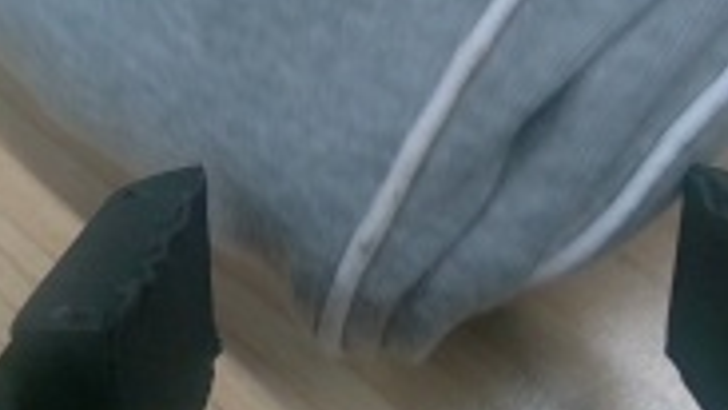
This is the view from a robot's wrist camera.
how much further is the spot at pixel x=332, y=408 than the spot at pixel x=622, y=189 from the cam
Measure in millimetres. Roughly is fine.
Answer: 31
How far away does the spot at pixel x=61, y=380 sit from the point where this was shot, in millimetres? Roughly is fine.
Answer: 69
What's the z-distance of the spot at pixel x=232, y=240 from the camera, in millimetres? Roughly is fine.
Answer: 126
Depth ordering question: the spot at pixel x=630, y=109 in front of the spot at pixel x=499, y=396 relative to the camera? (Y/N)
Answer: Y.
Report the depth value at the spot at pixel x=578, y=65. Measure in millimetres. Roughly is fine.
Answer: 102
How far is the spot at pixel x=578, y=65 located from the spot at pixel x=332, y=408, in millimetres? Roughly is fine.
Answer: 66
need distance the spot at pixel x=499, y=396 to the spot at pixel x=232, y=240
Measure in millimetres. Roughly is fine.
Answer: 47
